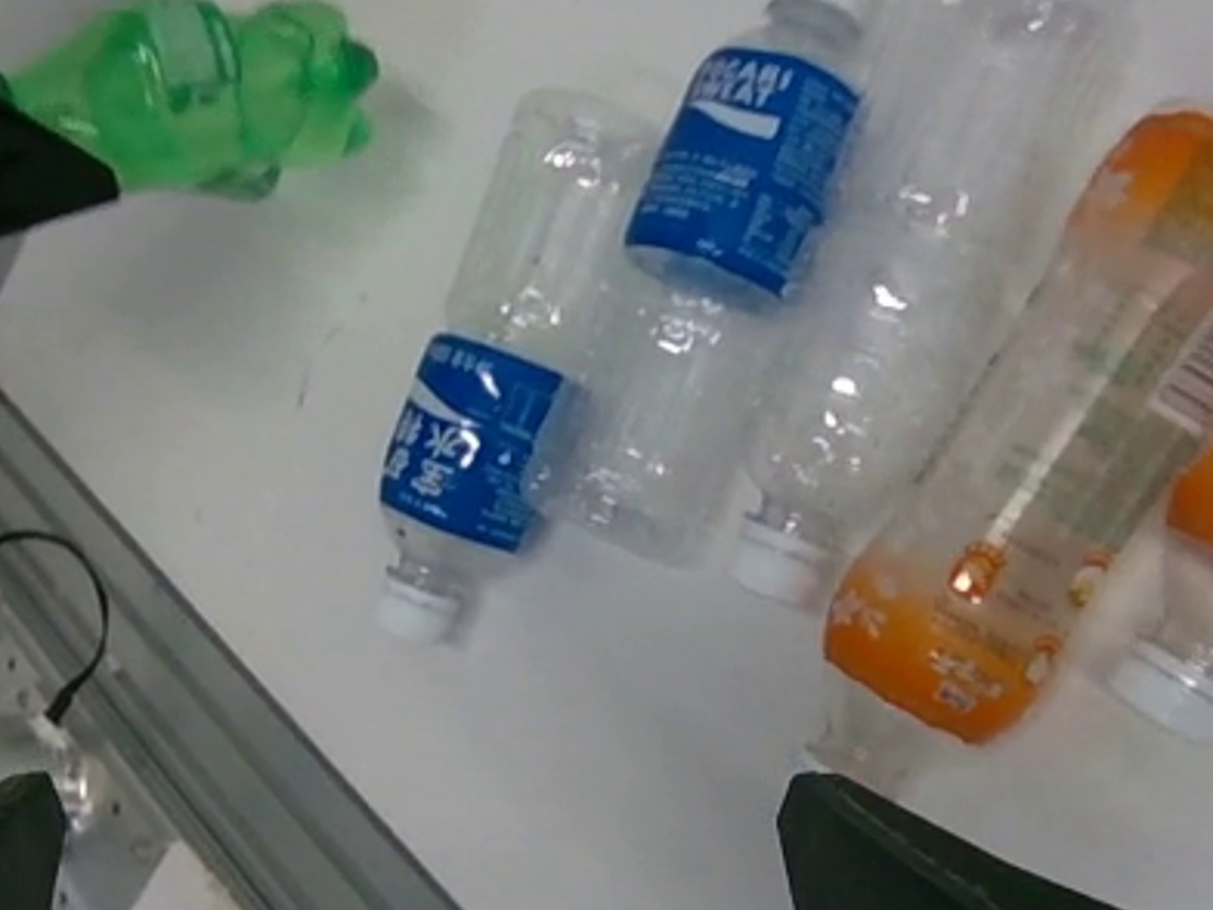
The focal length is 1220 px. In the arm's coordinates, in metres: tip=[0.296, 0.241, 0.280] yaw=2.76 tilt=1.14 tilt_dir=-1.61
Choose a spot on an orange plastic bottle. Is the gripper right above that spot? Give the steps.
Orange plastic bottle: pixel (1205, 224)
Where the gripper would land: (975, 822)
Gap right in the image ~ 0.083 m
Gap up in the image ~ 0.150 m
Image right, in the arm's axes = (cos(yaw), sin(yaw)) = (cos(2.76), sin(2.76)) = (-0.928, 0.372)
Image up, in the arm's axes = (-sin(yaw), cos(yaw)) = (-0.372, -0.928)
Move = gap right * image right + gap up * image up = 0.083 * (-0.928, 0.372) + 0.150 * (-0.372, -0.928) = (-0.133, -0.108) m
Goal = tip + move = (0.296, 0.241) + (-0.133, -0.108) = (0.163, 0.133) m
Distance to move = sqrt((-0.133)**2 + (-0.108)**2) = 0.171 m
Lined up (within 0.02 m)? 0.171 >= 0.02, so no
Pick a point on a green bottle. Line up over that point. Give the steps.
Green bottle: pixel (187, 94)
Where the gripper would land: (975, 822)
Gap right in the image ~ -0.201 m
Gap up in the image ~ 0.251 m
Image right, in the arm's axes = (cos(yaw), sin(yaw)) = (cos(2.76), sin(2.76)) = (-0.928, 0.372)
Image up, in the arm's axes = (-sin(yaw), cos(yaw)) = (-0.372, -0.928)
Move = gap right * image right + gap up * image up = -0.201 * (-0.928, 0.372) + 0.251 * (-0.372, -0.928) = (0.093, -0.308) m
Goal = tip + move = (0.296, 0.241) + (0.093, -0.308) = (0.389, -0.067) m
Distance to move = sqrt(0.093**2 + (-0.308)**2) = 0.322 m
Lined up before moving (within 0.02 m)? 0.322 >= 0.02, so no
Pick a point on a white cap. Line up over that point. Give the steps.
White cap: pixel (1155, 682)
Where the gripper would land: (975, 822)
Gap right in the image ~ 0.057 m
Gap up in the image ~ 0.035 m
Image right, in the arm's axes = (cos(yaw), sin(yaw)) = (cos(2.76), sin(2.76)) = (-0.928, 0.372)
Image up, in the arm's axes = (-sin(yaw), cos(yaw)) = (-0.372, -0.928)
Move = gap right * image right + gap up * image up = 0.057 * (-0.928, 0.372) + 0.035 * (-0.372, -0.928) = (-0.066, -0.011) m
Goal = tip + move = (0.296, 0.241) + (-0.066, -0.011) = (0.230, 0.230) m
Distance to move = sqrt((-0.066)**2 + (-0.011)**2) = 0.067 m
Lined up before moving (within 0.02 m)? 0.067 >= 0.02, so no
